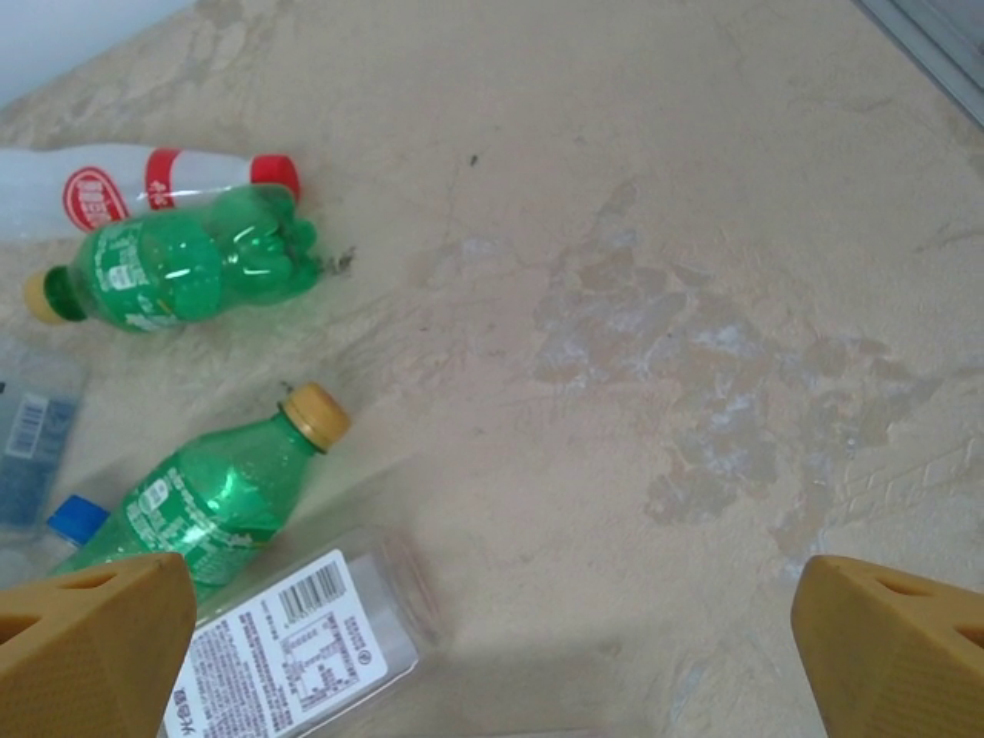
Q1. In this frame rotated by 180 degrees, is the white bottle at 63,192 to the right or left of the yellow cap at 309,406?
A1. right

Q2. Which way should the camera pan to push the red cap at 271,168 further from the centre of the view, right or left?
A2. right

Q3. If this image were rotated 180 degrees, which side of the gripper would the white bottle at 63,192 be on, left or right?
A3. right

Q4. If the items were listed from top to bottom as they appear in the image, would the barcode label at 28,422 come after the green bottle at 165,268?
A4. yes

